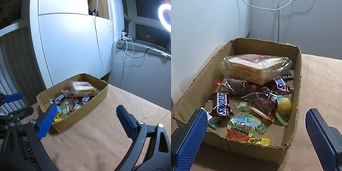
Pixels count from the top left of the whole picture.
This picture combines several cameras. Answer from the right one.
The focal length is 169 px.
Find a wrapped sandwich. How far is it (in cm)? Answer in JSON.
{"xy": [257, 67], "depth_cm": 29.3}
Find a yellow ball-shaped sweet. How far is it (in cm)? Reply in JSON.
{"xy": [284, 105], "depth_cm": 26.2}
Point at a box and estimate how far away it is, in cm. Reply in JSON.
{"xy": [216, 60], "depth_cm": 33.8}
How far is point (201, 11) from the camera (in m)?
0.368
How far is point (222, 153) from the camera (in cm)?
22.2
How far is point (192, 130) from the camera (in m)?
0.086
